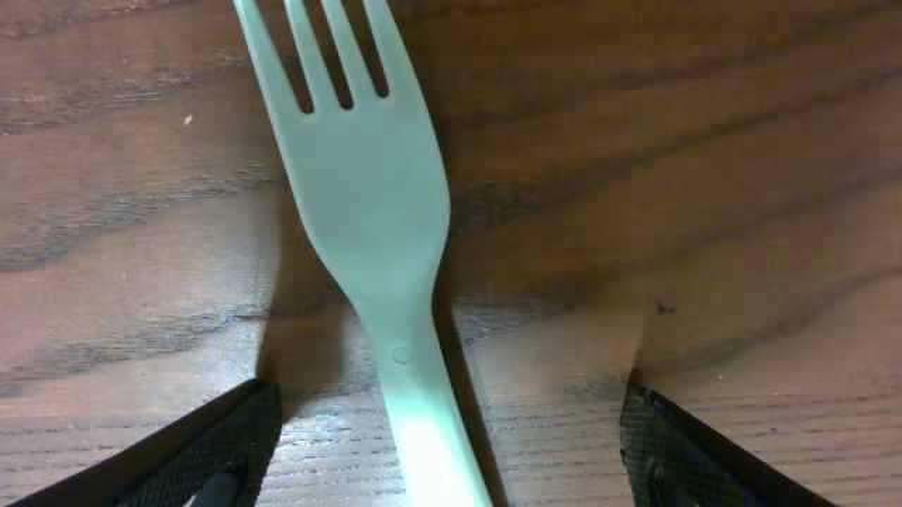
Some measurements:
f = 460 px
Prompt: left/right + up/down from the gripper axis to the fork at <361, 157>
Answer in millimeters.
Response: 14 millimeters left; 54 millimeters up.

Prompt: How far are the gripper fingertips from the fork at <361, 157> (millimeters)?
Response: About 56 millimeters.

